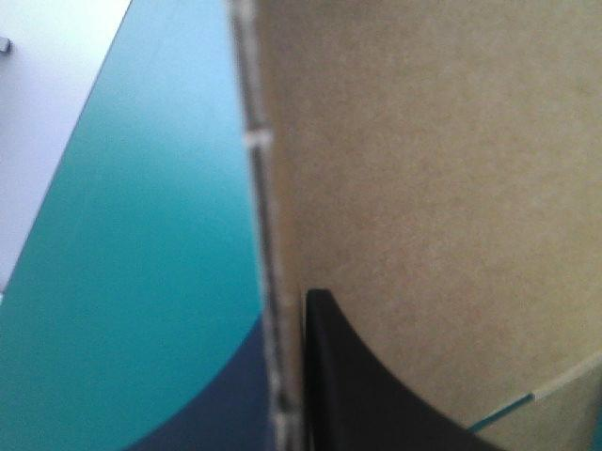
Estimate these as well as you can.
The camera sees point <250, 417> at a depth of 66 mm.
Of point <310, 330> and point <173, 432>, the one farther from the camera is point <310, 330>.
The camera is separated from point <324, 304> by 107 mm.
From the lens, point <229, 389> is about 75 mm away.
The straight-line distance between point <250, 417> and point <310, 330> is 35 mm.
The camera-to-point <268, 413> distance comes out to 68 mm.
